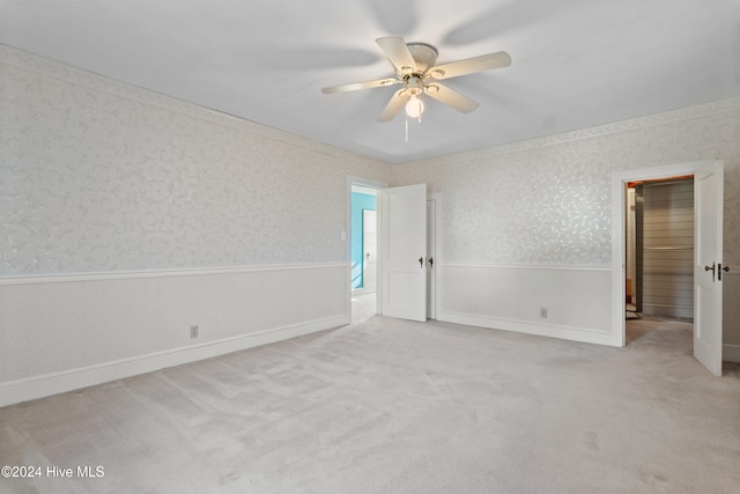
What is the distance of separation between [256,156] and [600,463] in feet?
12.7

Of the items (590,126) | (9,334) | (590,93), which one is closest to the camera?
(9,334)

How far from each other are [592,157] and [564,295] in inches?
64.6

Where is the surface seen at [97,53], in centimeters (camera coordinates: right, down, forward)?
(-194, -137, 253)

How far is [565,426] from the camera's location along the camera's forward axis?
2.17 meters

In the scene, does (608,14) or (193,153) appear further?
(193,153)

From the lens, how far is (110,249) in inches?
115

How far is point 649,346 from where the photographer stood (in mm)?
3918

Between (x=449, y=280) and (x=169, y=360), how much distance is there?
3.68 m

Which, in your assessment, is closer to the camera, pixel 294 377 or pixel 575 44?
pixel 575 44

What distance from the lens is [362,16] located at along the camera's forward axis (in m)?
2.11

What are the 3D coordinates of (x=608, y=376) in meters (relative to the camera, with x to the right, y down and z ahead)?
(2.02, 1.10, 3.01)

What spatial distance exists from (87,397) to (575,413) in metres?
3.41

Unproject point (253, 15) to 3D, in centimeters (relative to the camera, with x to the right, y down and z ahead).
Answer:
(-69, -137, 211)

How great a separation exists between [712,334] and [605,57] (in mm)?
2528

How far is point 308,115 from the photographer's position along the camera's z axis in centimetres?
371

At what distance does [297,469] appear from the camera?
1756 mm

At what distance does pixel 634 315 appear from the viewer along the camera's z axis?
566cm

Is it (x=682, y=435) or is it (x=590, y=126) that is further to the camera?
(x=590, y=126)

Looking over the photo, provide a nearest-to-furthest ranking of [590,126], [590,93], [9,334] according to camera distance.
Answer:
[9,334] < [590,93] < [590,126]

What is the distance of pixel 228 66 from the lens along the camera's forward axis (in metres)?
2.72

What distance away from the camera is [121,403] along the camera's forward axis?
2.49 meters

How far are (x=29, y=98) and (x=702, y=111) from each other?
5.75 metres
